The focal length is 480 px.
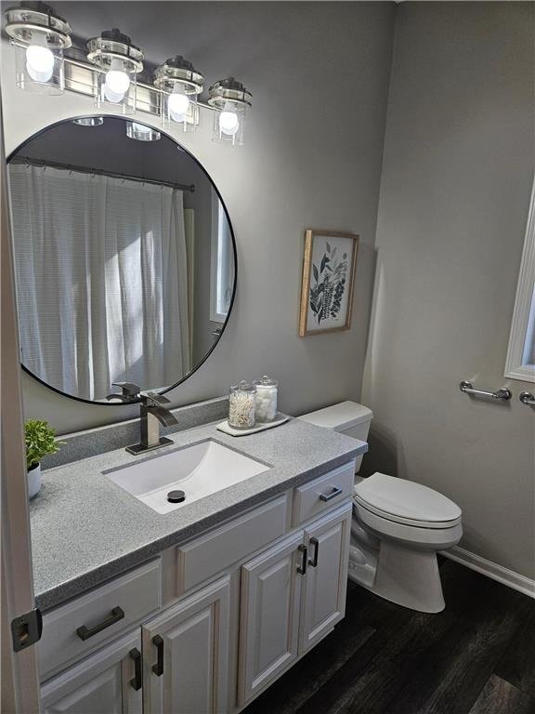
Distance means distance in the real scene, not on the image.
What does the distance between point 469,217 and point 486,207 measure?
83 millimetres

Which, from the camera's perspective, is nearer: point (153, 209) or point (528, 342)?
point (153, 209)

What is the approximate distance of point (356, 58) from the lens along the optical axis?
2246 millimetres

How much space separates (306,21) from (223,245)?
39.3 inches

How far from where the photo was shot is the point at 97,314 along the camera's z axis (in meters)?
1.52

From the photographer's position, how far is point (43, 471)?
1.42m

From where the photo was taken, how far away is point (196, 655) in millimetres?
1326

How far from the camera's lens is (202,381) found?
1.90 meters

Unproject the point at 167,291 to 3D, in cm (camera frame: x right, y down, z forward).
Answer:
(-35, -23, 171)

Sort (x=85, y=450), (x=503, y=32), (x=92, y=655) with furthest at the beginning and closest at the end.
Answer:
1. (x=503, y=32)
2. (x=85, y=450)
3. (x=92, y=655)

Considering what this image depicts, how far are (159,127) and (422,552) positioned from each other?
78.5 inches

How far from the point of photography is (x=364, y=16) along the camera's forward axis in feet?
7.30

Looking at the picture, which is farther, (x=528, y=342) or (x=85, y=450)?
(x=528, y=342)

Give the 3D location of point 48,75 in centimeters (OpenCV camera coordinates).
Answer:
(-58, -75, 128)

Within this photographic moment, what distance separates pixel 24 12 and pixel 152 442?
1.25 meters

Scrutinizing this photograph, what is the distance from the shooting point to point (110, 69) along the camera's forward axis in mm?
1382

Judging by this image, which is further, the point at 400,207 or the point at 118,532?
the point at 400,207

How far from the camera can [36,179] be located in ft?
4.40

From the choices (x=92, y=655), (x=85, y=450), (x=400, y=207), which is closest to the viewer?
(x=92, y=655)

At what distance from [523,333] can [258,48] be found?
5.40ft

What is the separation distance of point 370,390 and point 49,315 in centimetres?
187

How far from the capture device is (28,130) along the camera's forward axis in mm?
1305

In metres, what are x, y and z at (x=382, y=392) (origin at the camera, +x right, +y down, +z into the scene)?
(0.65, 0.20, 2.73)
